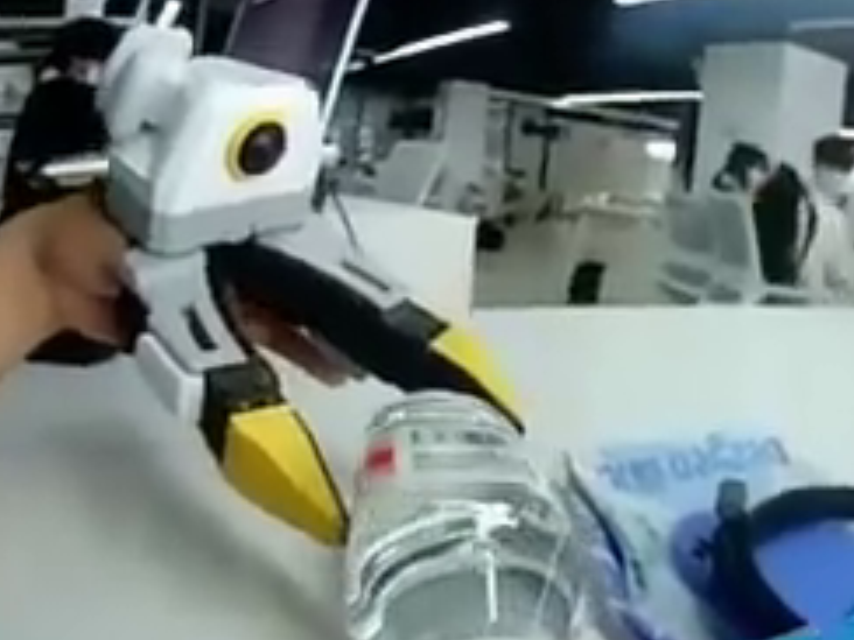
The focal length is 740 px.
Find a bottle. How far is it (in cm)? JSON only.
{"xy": [467, 589], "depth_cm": 14.3}
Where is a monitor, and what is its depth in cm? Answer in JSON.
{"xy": [302, 5], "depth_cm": 67.7}
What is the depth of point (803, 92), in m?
4.707
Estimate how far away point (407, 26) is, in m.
5.009
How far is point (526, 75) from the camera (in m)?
5.116
